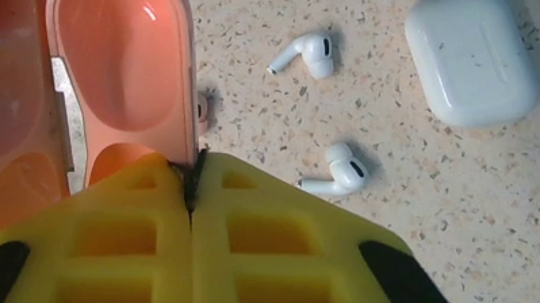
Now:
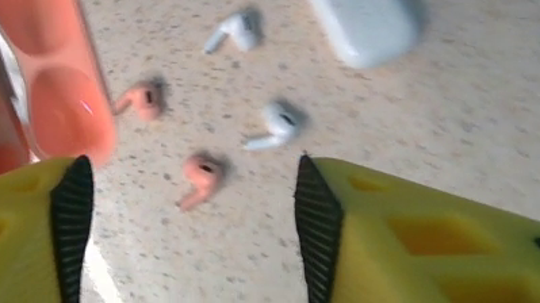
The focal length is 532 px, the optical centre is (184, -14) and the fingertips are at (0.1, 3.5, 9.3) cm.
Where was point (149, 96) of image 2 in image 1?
[199, 110]
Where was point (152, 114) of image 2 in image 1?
[199, 129]
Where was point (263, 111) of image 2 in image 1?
[327, 151]
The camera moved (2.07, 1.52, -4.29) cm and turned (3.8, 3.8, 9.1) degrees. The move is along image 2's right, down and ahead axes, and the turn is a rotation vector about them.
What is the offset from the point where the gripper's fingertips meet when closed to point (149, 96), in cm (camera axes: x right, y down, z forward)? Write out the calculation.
Match in image 1: (199, 110)
Lens distortion: small
With the camera's turn undone = (199, 110) rotated by (-3.8, -3.8, -9.1) degrees = (186, 146)
Disparity in y = 146 - 96 = 50 px
Pixels from centre = 146 - (-14) = 160 px
Depth = (focal length · move down - pixels from centre · move ahead) / disparity = (532 · 1.52 - 160 · (-4.29)) / 50 = (808.64 - (-686.4)) / 50 = 1495.04 / 50 = 29.9 cm
Right of the camera = (x - centre x) · depth / focal length = (149 - 184) · 29.9 / 532 = -2.0 cm
Down from the camera = (y - centre y) · depth / focal length = (96 - (-14)) · 29.9 / 532 = 6.2 cm
Offset = (right, down, depth) - fingertips = (-2.0, 6.2, 29.9) - (0.1, 3.5, 9.3) = (-2.1, 2.7, 20.6) cm
Would the fingertips close on that exact spot? no
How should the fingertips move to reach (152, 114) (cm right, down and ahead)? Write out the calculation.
Match in image 1: (199, 129)
Lens distortion: small
With the camera's turn undone = (199, 129) rotated by (-3.8, -3.8, -9.1) degrees = (189, 166)
Disparity in y = 166 - 114 = 52 px
Pixels from centre = 166 - (-14) = 180 px
Depth = (focal length · move down - pixels from centre · move ahead) / disparity = (532 · 1.52 - 180 · (-4.29)) / 52 = (808.64 - (-772.2)) / 52 = 1580.84 / 52 = 30.4 cm
Right of the camera = (x - centre x) · depth / focal length = (152 - 184) · 30.4 / 532 = -1.8 cm
Down from the camera = (y - centre y) · depth / focal length = (114 - (-14)) · 30.4 / 532 = 7.3 cm
Offset = (right, down, depth) - fingertips = (-1.8, 7.3, 30.4) - (0.1, 3.5, 9.3) = (-1.9, 3.8, 21.1) cm
Would the fingertips close on that exact spot? no
